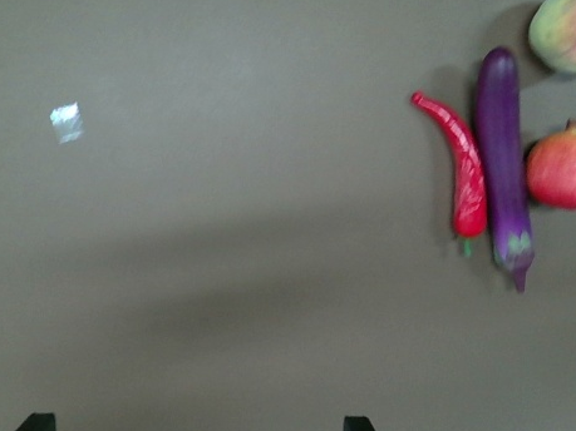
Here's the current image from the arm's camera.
Would a small move of the gripper to the camera's left take it farther from the red chili pepper seen at (469, 177)?
Yes.
Would telling the robot to swing its gripper rightward in the camera frame send it toward it or away from it, with respect to the red chili pepper seen at (469, 177)?
Toward it.
Does the eggplant appear somewhere other than left of the photo's centre?
Yes.
